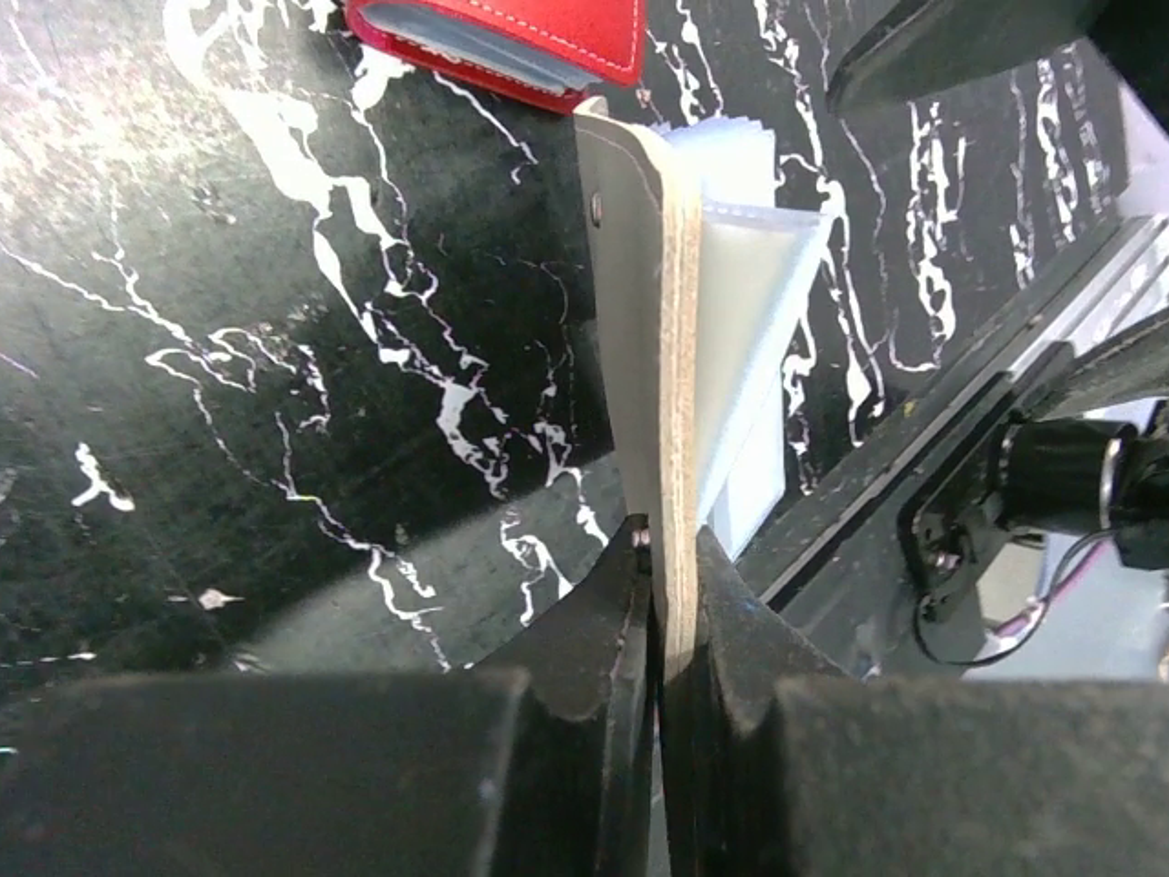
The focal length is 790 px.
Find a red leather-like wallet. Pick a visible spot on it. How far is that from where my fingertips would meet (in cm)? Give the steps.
Where the fingertips would meet: pixel (669, 540), depth ≈ 14.9 cm
Red leather-like wallet: pixel (532, 50), depth ≈ 19.0 cm
Ahead = object depth - fingertip depth = 19.0 - 14.9 = 4.1 cm
Right of the fingertips ≈ -3.4 cm
Down from the fingertips ≈ -11.4 cm
Straight-line distance = √(ahead² + right² + down²) = √(4.1² + (-3.4)² + (-11.4)²) = 12.6 cm
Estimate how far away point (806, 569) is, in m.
0.332
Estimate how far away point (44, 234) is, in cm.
15.2
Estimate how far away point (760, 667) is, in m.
0.081
